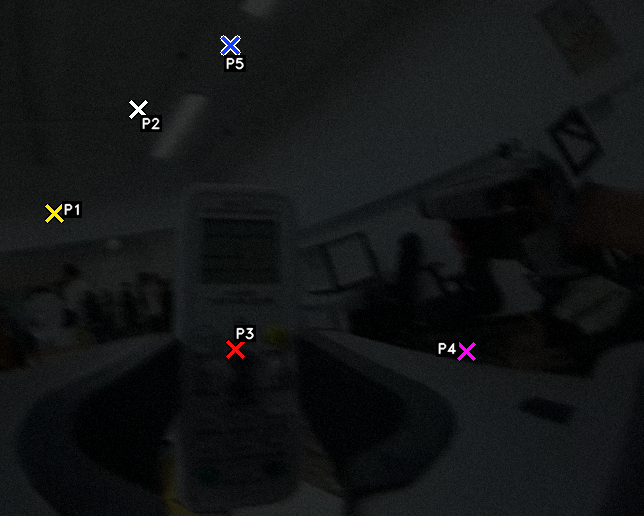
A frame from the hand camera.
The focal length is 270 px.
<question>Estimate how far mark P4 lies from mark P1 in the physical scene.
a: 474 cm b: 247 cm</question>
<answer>a</answer>
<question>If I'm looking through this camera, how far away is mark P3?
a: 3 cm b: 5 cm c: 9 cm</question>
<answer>c</answer>
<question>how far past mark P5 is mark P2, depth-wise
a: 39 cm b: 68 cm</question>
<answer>a</answer>
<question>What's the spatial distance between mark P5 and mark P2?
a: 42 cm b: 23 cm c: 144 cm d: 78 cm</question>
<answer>c</answer>
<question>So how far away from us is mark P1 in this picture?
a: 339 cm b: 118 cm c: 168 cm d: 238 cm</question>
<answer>d</answer>
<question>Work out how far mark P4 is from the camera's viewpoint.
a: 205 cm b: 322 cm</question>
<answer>a</answer>
